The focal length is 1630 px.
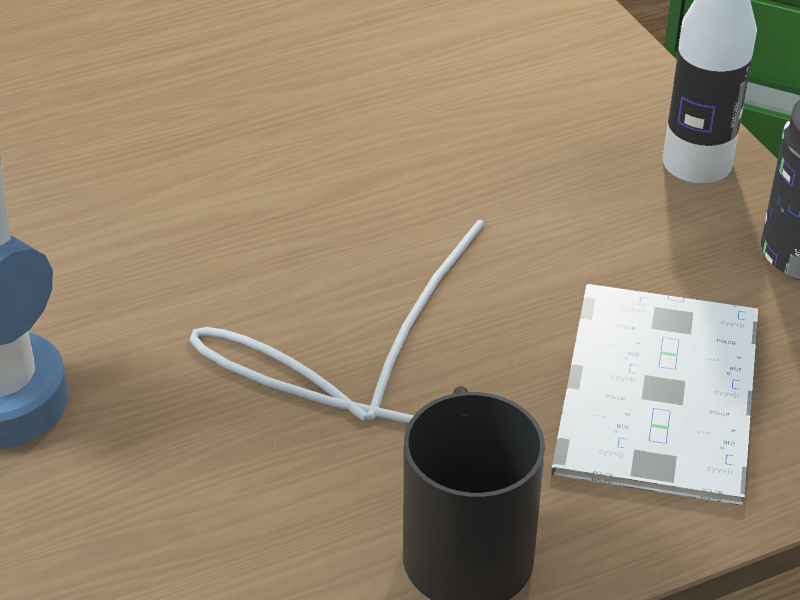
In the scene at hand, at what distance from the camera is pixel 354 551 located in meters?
1.09

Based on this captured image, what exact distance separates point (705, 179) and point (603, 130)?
4.29 inches

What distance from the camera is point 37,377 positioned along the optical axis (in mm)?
1164

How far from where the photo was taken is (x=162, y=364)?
4.016ft

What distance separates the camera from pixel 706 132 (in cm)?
135.1

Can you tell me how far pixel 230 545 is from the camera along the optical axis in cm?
109.8

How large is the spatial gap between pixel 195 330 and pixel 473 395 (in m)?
0.28

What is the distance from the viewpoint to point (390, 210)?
1359mm

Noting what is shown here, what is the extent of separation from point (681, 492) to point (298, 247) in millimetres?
382

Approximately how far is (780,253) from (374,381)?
34.3 centimetres

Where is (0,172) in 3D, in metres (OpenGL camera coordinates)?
(-0.258, 0.082, -1.050)

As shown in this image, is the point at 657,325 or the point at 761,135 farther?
the point at 761,135

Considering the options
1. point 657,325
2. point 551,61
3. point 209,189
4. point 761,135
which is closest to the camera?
point 657,325

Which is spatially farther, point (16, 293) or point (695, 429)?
point (695, 429)

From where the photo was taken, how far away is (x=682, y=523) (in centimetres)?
111.3

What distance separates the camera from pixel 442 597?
105.7 centimetres

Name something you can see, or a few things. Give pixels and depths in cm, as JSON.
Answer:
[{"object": "mug", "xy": [466, 525], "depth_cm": 100.2}]

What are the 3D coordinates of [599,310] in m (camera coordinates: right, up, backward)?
(0.154, -0.008, -1.257)
